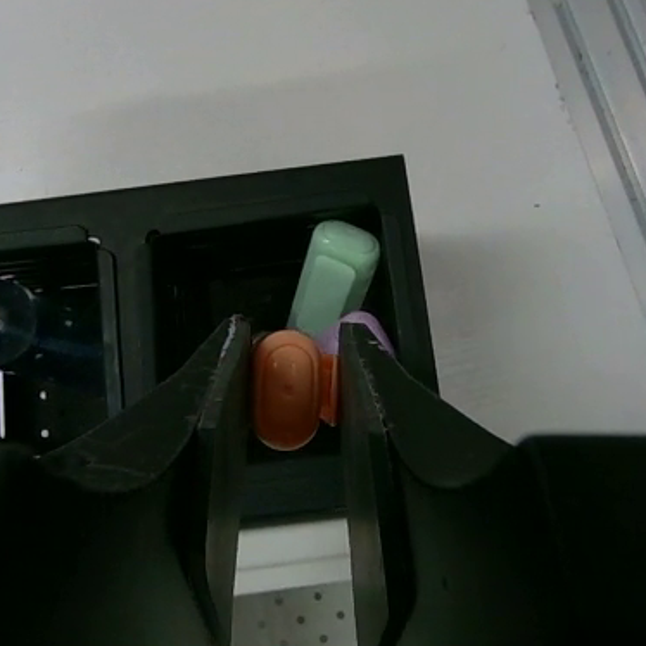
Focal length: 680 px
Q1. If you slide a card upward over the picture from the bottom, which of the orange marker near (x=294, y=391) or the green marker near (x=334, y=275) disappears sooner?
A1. The orange marker

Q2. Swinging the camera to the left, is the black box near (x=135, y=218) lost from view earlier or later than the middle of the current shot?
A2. Later

